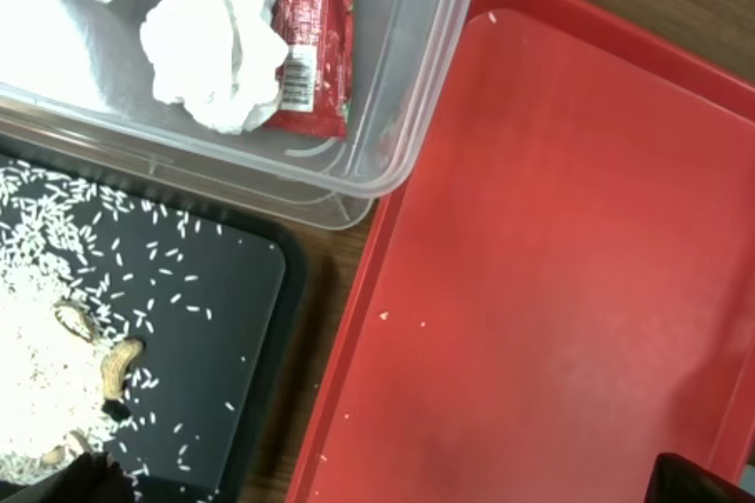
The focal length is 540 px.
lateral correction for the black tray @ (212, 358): Left
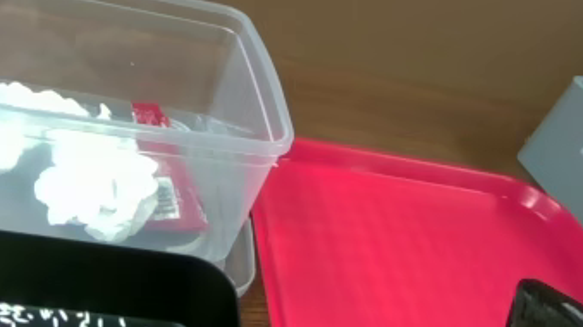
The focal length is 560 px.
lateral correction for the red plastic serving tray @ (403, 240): Right
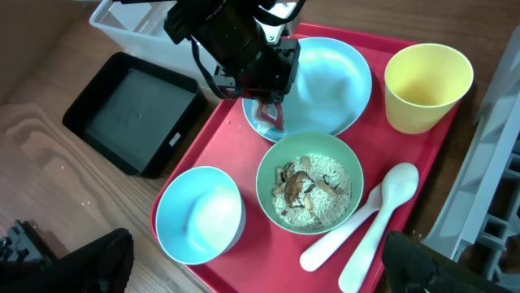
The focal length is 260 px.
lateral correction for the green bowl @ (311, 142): Right
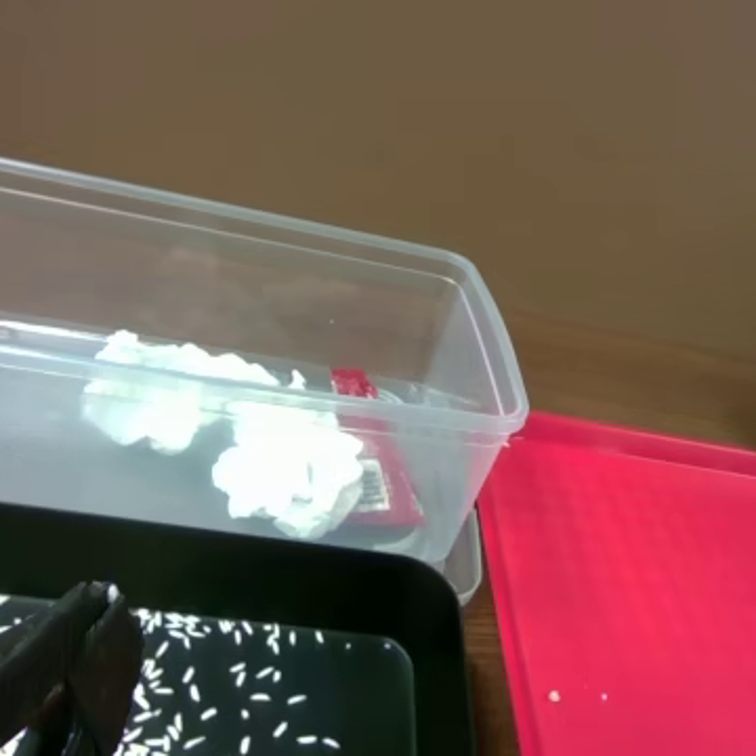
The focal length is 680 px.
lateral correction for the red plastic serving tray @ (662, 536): Right
